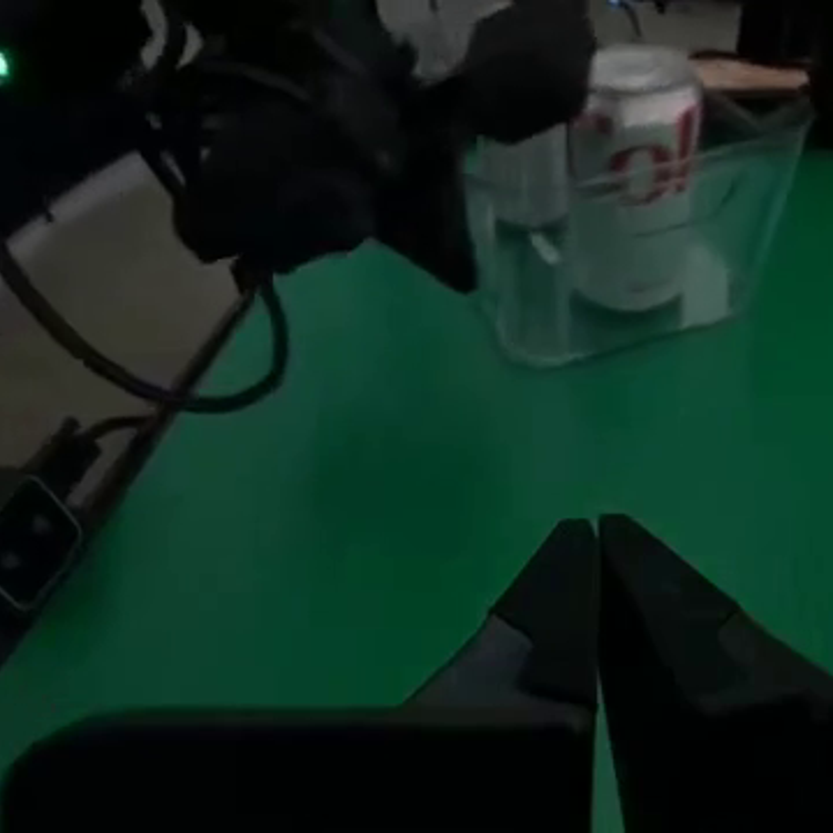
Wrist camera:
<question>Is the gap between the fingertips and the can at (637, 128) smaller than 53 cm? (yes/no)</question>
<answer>Yes.</answer>
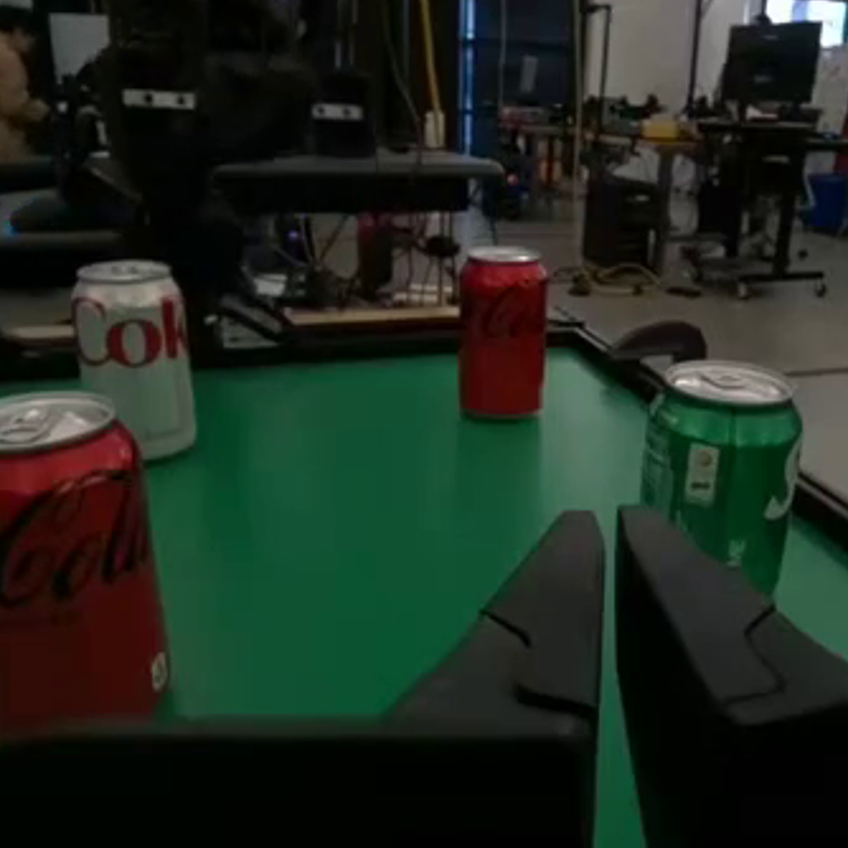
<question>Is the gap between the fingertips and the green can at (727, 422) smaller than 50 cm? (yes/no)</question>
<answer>Yes.</answer>
